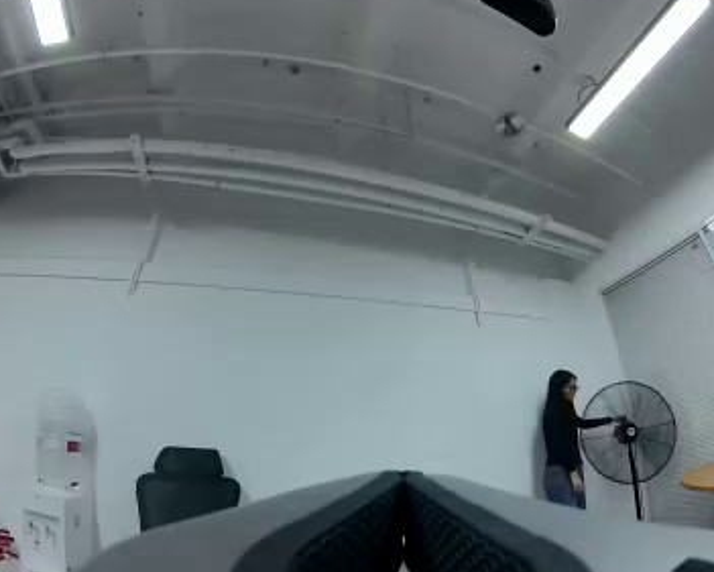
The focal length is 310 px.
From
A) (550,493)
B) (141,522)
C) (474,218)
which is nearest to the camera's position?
(141,522)

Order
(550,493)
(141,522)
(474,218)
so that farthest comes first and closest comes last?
(474,218) → (550,493) → (141,522)

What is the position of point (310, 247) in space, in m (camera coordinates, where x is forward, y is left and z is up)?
(2.282, 0.346, 0.288)

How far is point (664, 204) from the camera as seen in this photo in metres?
1.849

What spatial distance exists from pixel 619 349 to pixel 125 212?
4236 mm

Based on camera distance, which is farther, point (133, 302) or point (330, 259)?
point (330, 259)

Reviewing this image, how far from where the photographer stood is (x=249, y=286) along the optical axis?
6.589 ft

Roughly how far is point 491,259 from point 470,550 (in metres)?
2.896

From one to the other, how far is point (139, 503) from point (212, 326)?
105.4cm

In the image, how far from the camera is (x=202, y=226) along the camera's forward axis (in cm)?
217.7

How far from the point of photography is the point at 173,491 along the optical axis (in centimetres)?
122.4

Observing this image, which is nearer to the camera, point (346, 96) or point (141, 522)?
point (141, 522)

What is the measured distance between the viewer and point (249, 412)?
1614 mm

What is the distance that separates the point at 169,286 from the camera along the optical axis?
1887 millimetres

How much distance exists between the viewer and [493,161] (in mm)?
2349

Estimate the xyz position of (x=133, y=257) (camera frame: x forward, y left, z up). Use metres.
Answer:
(1.928, 1.543, 0.226)

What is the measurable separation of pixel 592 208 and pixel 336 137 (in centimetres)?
263.7

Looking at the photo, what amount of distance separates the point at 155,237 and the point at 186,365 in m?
0.999

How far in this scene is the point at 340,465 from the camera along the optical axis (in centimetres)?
156.5

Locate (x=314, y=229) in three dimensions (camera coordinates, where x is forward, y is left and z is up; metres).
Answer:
(2.383, 0.331, 0.442)

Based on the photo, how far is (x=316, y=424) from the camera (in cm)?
165.5

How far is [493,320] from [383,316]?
94.4 centimetres

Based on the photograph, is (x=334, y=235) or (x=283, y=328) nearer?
(x=283, y=328)
